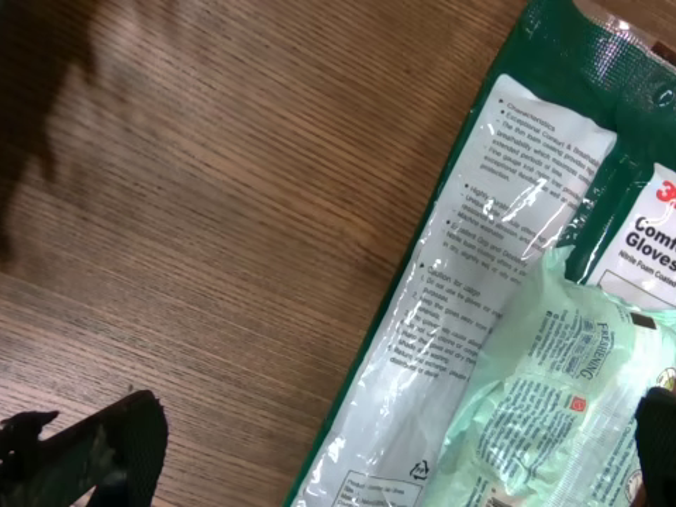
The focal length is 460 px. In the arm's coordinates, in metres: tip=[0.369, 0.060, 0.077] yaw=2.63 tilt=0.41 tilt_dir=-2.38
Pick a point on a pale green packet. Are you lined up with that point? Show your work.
Pale green packet: pixel (579, 351)
Going straight down, the gripper lands at: (374, 325)
Gap right in the image: about 0.066 m
Gap up in the image: about -0.001 m
Image right, in the arm's axes = (cos(yaw), sin(yaw)) = (cos(2.63), sin(2.63)) = (-0.872, 0.490)
Image up, in the arm's axes = (-sin(yaw), cos(yaw)) = (-0.490, -0.872)
Move = gap right * image right + gap up * image up = 0.066 * (-0.872, 0.490) + (-0.001) * (-0.490, -0.872) = (-0.057, 0.033) m
Target = tip + move = (0.369, 0.060) + (-0.057, 0.033) = (0.312, 0.093) m
Length of the move = sqrt((-0.057)^2 + 0.033^2) = 0.066 m
Lined up (within 0.02 m)? 0.066 >= 0.02, so no
